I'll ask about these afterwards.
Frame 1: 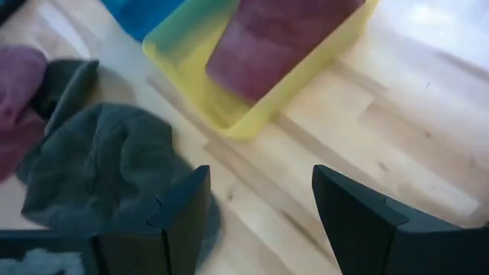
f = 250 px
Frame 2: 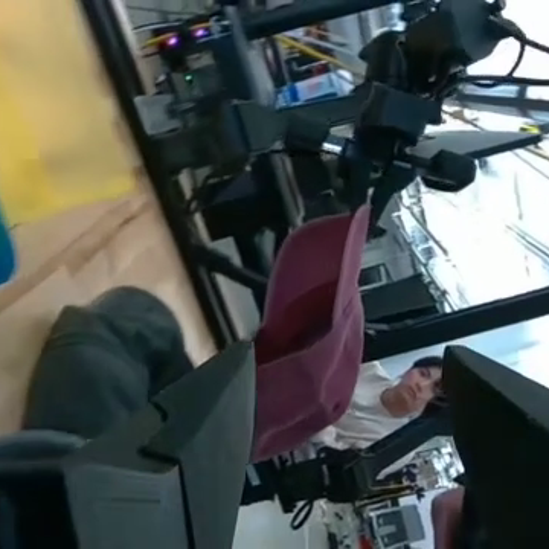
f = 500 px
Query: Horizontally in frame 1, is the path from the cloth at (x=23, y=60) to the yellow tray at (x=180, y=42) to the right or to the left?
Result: right
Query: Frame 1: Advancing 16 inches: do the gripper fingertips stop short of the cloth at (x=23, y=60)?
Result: No
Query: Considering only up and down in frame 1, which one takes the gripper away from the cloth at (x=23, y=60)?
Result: down
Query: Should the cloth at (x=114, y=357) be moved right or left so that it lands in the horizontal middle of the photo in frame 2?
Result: right
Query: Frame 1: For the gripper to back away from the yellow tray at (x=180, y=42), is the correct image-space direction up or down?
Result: down
